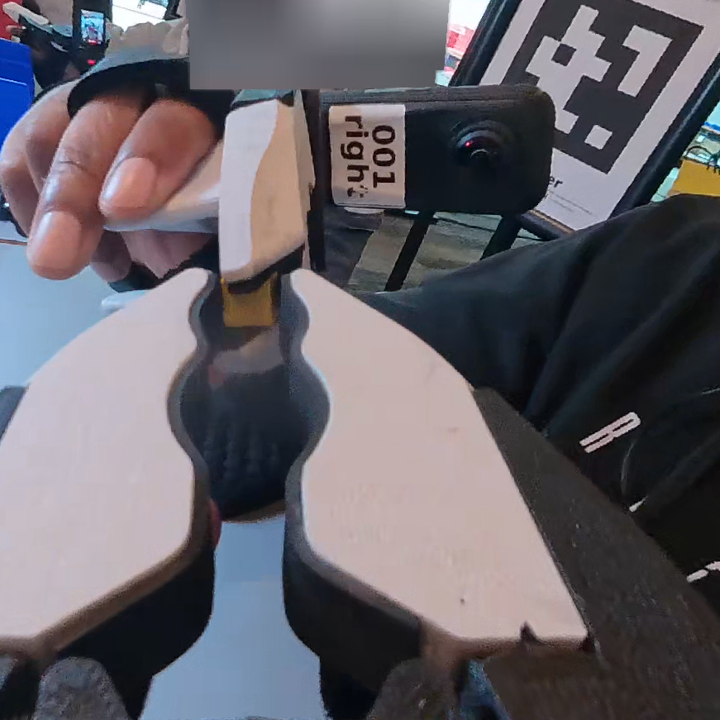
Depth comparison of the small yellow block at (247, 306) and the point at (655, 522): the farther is the point at (655, 522).
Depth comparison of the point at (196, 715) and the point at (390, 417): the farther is the point at (196, 715).
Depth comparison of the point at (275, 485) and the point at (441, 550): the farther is the point at (275, 485).
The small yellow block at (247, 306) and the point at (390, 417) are five centimetres apart.
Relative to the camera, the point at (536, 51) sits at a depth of seventy-three centimetres.
